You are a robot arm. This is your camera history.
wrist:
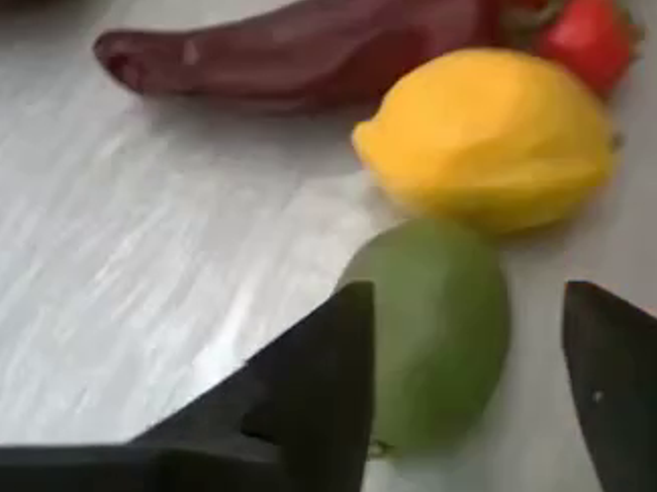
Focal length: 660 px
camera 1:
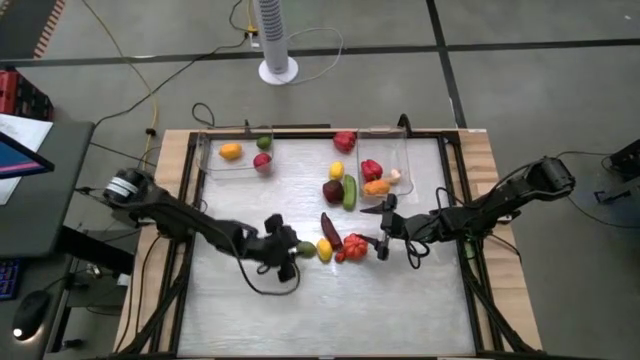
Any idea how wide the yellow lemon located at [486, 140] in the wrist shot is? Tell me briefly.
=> Something like 57 mm.
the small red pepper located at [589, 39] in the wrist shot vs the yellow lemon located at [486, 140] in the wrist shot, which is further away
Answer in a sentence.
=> It would be the small red pepper.
